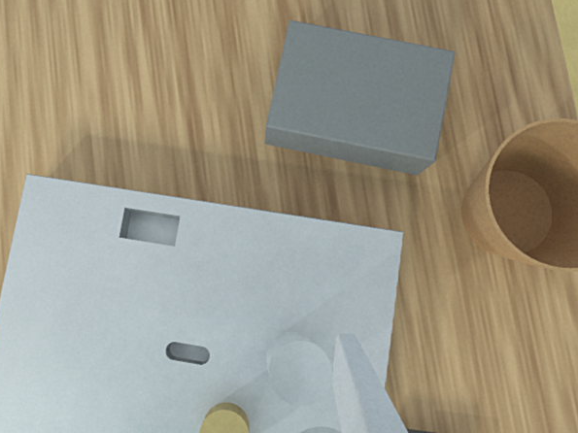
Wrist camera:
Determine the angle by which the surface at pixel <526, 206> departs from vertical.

90 degrees

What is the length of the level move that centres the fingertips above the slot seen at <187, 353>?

17 millimetres

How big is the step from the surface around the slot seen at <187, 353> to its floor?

16 millimetres

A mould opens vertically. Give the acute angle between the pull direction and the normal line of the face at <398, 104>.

0 degrees

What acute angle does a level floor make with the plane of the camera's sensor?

8 degrees

